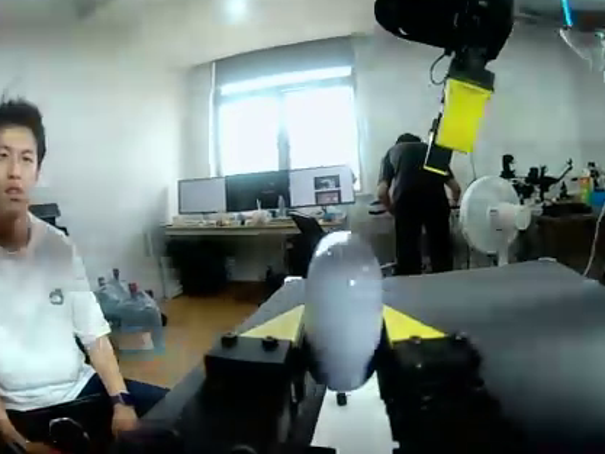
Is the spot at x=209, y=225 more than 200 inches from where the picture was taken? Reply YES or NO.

NO

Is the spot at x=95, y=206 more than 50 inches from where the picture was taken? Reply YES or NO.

YES

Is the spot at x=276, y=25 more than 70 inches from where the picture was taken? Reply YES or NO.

YES

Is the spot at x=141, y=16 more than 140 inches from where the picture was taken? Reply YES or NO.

NO

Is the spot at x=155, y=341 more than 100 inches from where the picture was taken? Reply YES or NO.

NO

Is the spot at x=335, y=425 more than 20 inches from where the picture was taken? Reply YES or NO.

NO

